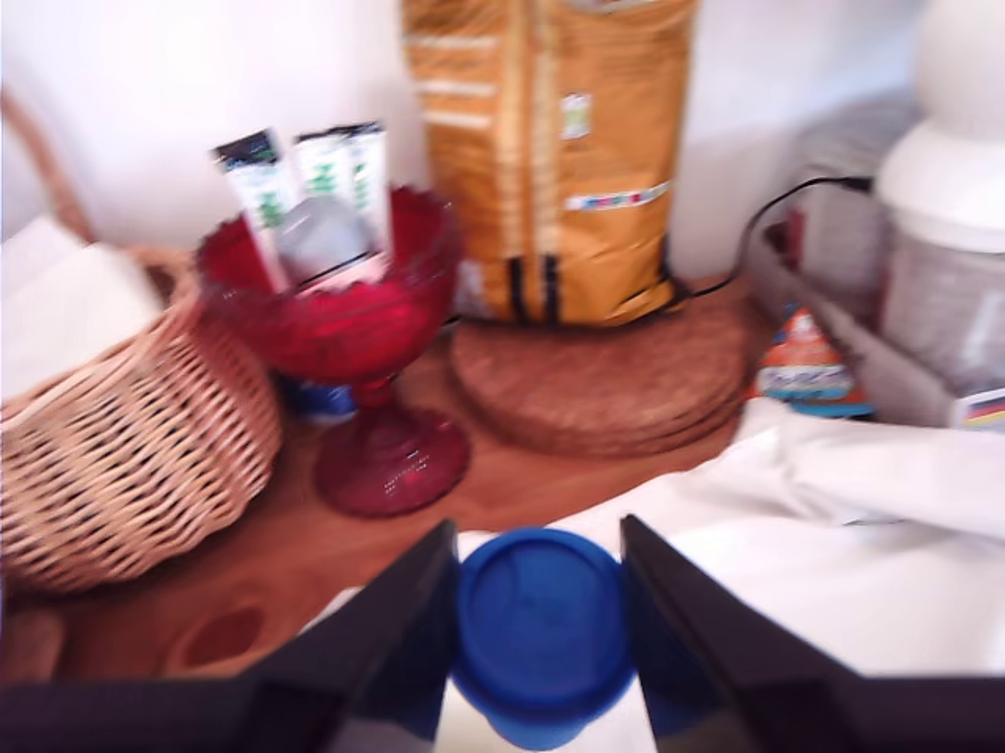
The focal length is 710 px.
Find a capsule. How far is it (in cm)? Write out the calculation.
Position in the image: (537, 629)
Endpoints: (459, 640), (628, 640)
Apparent size = 628 - 459 = 169 px
Actual size ≈ 2.8 cm
Distance from the camera = focal length · actual size / apparent size = 710 · 2.8 / 169 = 11.8 cm
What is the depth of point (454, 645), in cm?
12.0
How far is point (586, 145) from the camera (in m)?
0.434
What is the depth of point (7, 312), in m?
0.395
